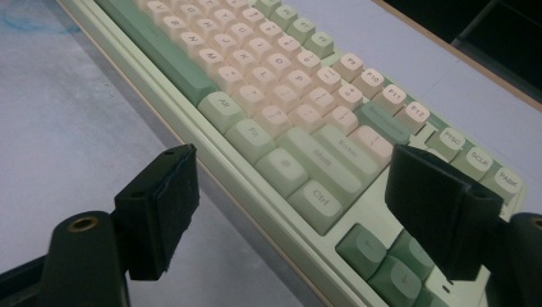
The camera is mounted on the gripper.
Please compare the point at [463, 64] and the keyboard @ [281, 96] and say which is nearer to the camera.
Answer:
keyboard @ [281, 96]
